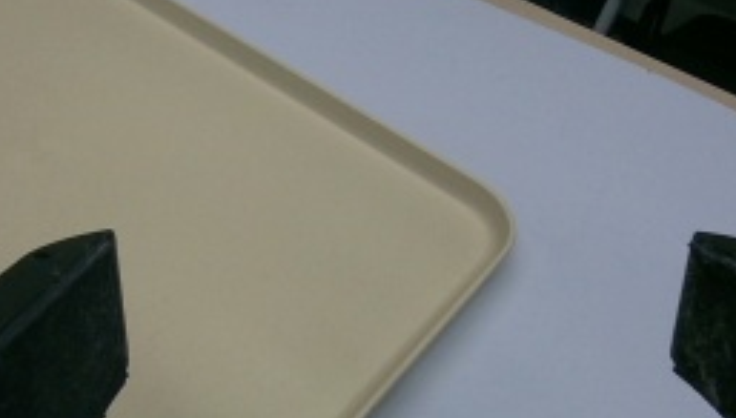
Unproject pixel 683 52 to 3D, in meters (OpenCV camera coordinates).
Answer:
(0.551, -0.274, 1.112)

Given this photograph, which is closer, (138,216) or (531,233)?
(138,216)

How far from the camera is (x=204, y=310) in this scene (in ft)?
0.74

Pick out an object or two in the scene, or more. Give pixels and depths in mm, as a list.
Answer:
- mat (196, 219): 260 mm
- tray (27, 121): 284 mm

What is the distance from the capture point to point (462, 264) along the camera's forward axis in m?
0.27

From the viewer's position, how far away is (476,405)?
0.22m

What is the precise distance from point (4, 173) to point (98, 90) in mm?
73

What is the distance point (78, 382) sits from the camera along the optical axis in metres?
0.08

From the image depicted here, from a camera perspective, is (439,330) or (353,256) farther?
(353,256)

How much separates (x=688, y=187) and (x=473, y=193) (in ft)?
0.48

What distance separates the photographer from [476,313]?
0.841ft

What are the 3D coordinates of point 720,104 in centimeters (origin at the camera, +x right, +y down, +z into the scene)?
(26.9, -8.0, 48.4)

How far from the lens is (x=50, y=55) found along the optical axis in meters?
0.33

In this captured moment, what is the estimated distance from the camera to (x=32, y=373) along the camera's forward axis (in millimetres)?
67

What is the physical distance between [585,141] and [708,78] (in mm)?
841

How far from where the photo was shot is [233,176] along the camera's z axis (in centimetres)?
28.4

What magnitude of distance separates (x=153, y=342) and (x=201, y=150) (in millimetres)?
110

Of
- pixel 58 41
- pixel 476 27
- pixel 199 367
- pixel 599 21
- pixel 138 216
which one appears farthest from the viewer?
pixel 599 21
